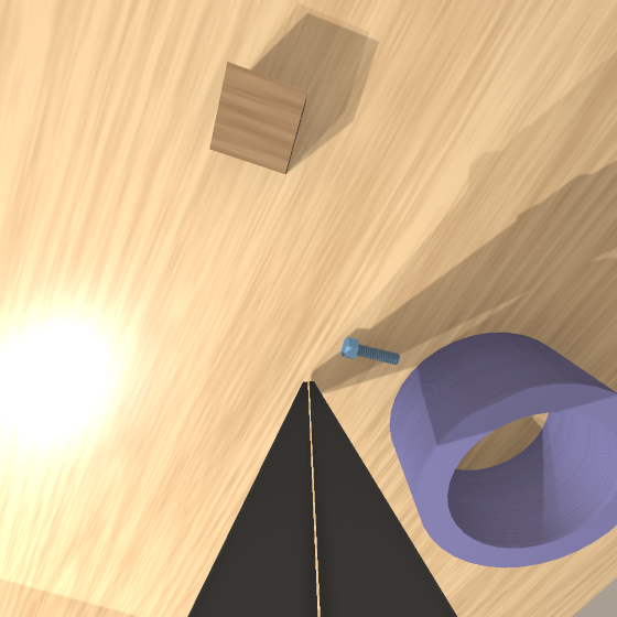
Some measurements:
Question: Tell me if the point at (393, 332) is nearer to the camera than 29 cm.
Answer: yes

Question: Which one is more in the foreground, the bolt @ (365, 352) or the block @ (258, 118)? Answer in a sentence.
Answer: Looking at the bolt @ (365, 352) and the block @ (258, 118), what sits nearer the lens is the block.

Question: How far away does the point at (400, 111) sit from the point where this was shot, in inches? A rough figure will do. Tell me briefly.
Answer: The point at (400, 111) is at a depth of 6 in.

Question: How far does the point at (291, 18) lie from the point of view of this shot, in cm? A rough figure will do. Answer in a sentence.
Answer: Relative to the camera, the point at (291, 18) sits at a depth of 14 cm.

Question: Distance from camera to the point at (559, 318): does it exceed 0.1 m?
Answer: yes

